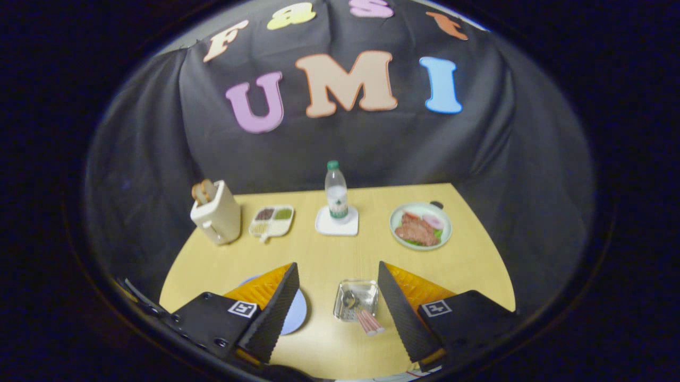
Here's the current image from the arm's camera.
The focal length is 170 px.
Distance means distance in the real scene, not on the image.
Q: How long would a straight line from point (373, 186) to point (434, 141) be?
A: 35.5 cm
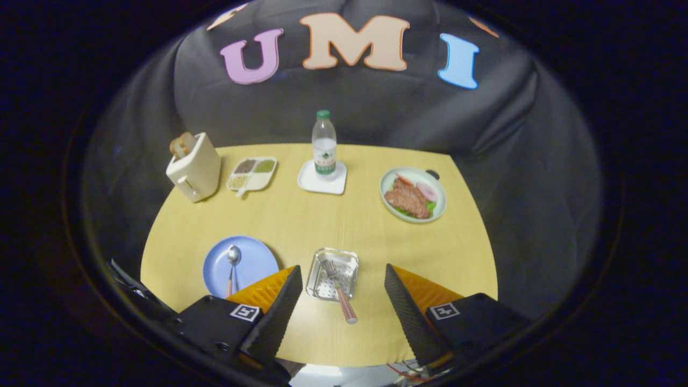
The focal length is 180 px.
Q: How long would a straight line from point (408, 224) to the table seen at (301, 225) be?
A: 27.3 cm
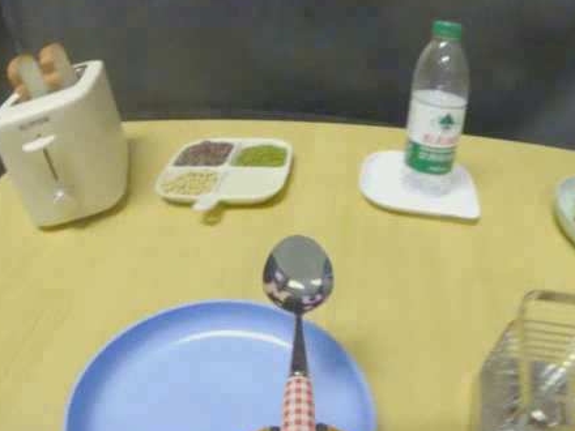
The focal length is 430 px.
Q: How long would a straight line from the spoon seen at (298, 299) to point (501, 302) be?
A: 23.9 cm
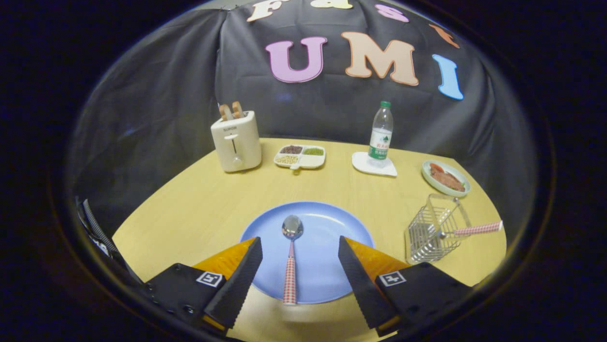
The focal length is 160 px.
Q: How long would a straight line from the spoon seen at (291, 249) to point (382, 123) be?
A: 43.4 cm
